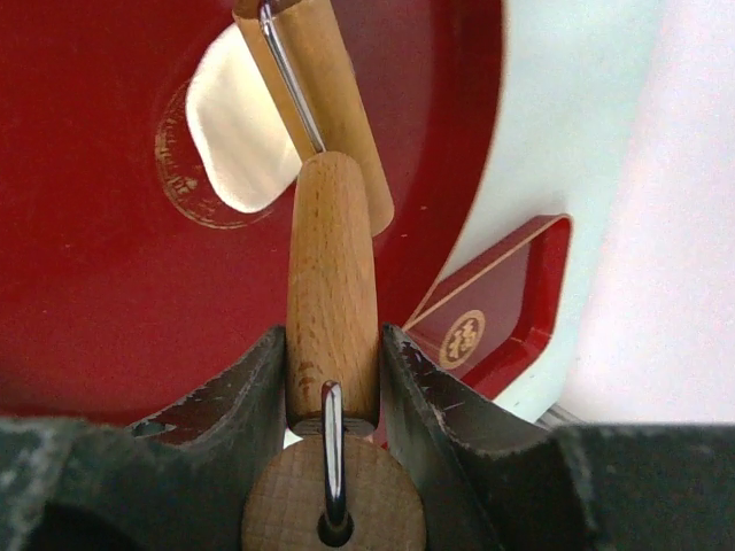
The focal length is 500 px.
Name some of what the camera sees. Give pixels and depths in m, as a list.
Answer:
- plate [17, 230]: 0.161 m

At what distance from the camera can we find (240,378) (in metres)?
0.10

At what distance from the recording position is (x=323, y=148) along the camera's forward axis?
176mm

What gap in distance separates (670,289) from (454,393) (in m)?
0.51

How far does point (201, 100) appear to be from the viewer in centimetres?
18.1

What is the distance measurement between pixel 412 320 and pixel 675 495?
274 millimetres

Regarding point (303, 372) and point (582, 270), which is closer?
point (303, 372)

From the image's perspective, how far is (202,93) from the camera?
0.18m

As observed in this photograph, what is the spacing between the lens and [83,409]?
0.20 meters

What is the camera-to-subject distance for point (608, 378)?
61.9 cm

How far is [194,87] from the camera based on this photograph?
0.18 metres

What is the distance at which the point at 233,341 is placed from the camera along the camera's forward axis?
25.0 centimetres

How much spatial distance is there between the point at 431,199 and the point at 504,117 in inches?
3.22

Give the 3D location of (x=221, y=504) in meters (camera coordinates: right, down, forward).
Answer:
(-0.020, 0.031, 0.064)

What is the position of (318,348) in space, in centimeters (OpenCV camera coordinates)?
(-1.2, 1.8, 12.2)

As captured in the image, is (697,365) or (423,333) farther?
(697,365)

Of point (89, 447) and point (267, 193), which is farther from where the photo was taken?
point (267, 193)

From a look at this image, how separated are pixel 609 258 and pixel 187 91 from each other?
500 millimetres
